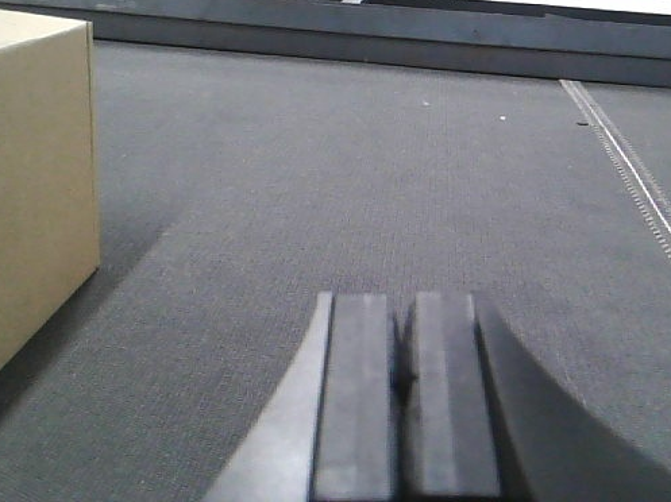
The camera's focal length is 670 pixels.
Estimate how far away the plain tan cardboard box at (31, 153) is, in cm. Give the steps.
Physical size ≈ 16.7 cm
Endpoints: (31, 15), (31, 336)
Apparent size = 336 − 15 = 321 px
Depth = focal length × physical size / apparent size = 670 × 16.7 / 321 = 34.9 cm
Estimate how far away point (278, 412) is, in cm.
8.6
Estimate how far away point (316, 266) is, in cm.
43.5
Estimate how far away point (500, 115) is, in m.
0.774
